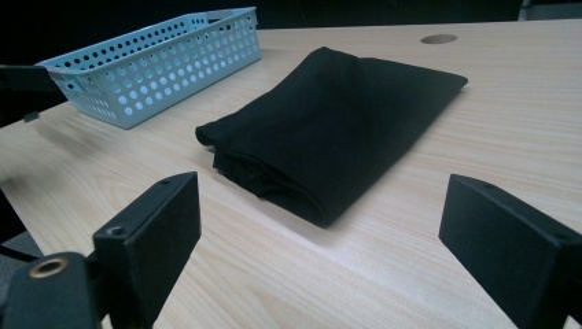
- is the camera less than 9.4 centimeters away from the spot at (375,281)
- No
- depth of the spot at (452,240)
I need it in centimeters. Round it.
- 9 centimeters
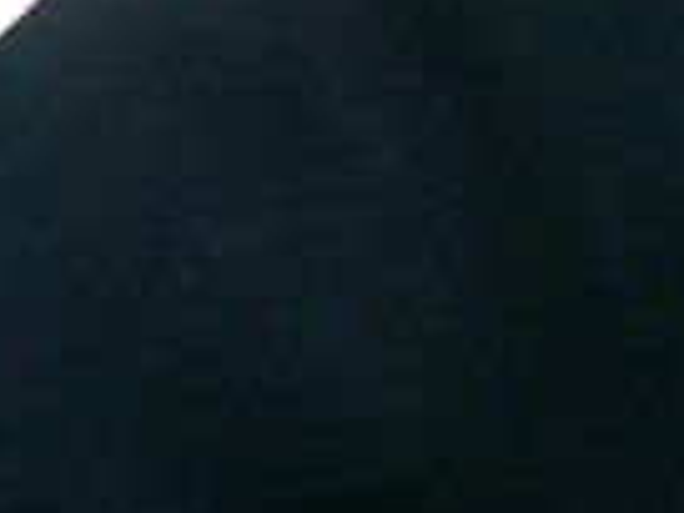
- is the camera less than 29 centimeters away from the spot at (103,108)
- Yes
- depth of the spot at (218,168)
I need it in centimeters. Round it.
- 16 centimeters
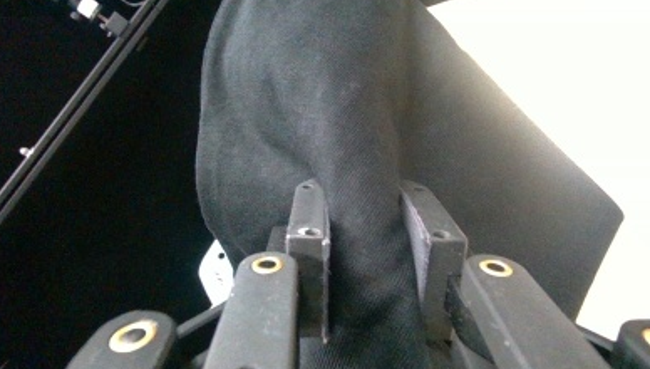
- is the camera less than 200 centimeters away from the spot at (0,284)
- Yes
- depth of the spot at (376,309)
I need it in centimeters. Round it.
- 9 centimeters
